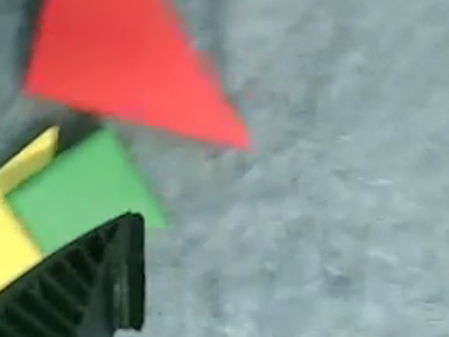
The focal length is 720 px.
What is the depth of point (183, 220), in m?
0.216
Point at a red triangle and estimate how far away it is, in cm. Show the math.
Pixel: (115, 37)
Opposite edges: (27, 91), (173, 3)
Apparent size = sqrt((173 - 27)^2 + (91 - 3)^2) = 170 px
Physical size ≈ 5.1 cm
Distance from the camera = focal length * physical size / apparent size = 720 * 5.1 / 170 = 21.6 cm
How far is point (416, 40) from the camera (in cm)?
22.6
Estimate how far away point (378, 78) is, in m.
0.224
